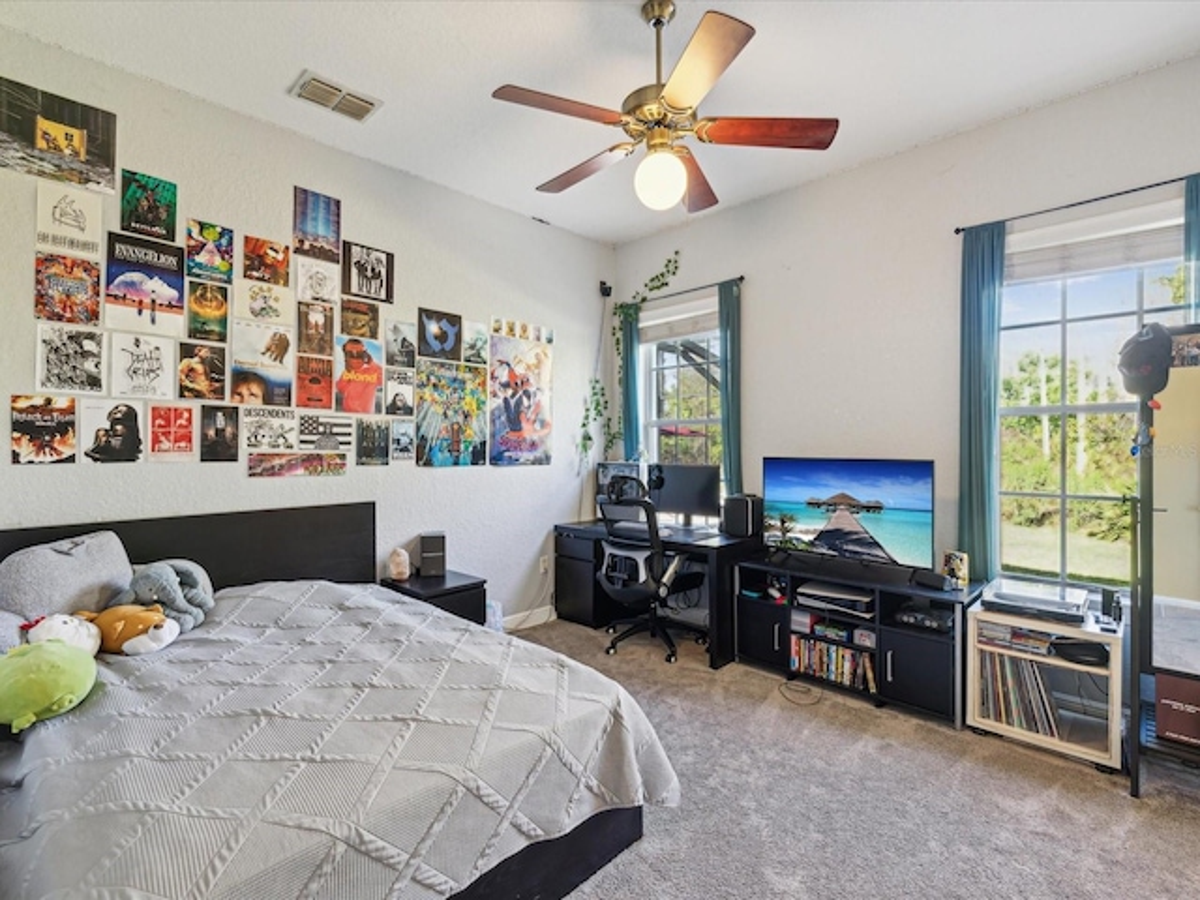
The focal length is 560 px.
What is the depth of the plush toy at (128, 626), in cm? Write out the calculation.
Endpoints: (75, 613), (180, 633)
True size ≈ 37.1 cm
Size in pixels = √((180 - 75)² + (633 - 613)²) = 107 px
Depth = focal length · true size / size in pixels = 560 · 37.1 / 107 = 194.2 cm
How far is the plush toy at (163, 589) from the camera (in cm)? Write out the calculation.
Endpoints: (132, 574), (213, 606)
True size ≈ 33.4 cm
Size in pixels = √((213 - 132)² + (606 - 574)²) = 87 px
Depth = focal length · true size / size in pixels = 560 · 33.4 / 87 = 215.0 cm
